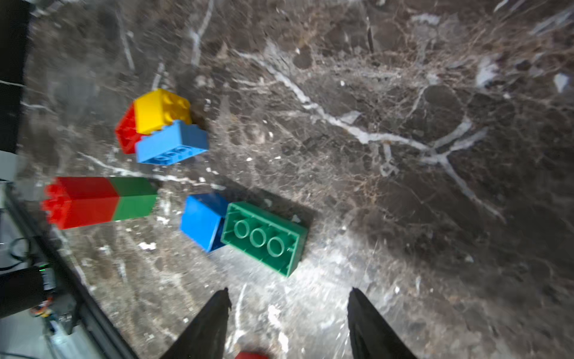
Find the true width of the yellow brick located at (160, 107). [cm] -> 3.2 centimetres
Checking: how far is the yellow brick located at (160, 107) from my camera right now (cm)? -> 18.6 centimetres
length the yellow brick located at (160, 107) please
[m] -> 0.053 metres
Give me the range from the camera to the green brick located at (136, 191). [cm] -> 22.2 centimetres
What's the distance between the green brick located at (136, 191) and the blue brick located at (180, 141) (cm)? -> 9.6 centimetres
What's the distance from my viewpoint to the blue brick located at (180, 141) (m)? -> 0.176 metres
